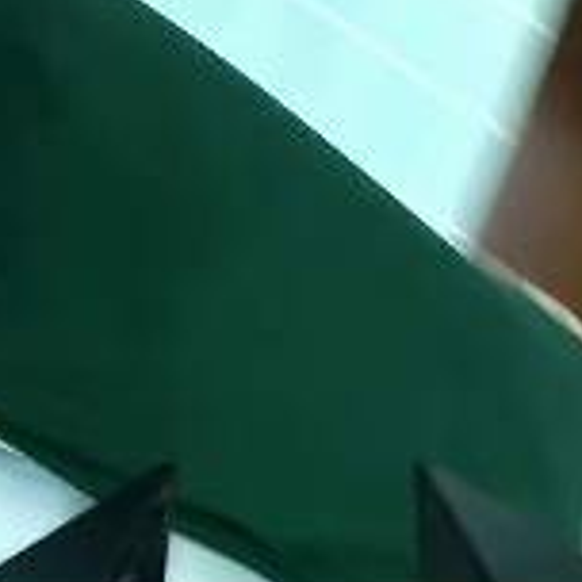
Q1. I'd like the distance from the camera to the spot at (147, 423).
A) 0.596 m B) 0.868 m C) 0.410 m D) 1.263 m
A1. C) 0.410 m

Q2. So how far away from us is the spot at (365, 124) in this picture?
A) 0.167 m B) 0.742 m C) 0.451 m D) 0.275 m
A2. C) 0.451 m

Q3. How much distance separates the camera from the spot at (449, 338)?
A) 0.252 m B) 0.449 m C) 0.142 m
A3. B) 0.449 m

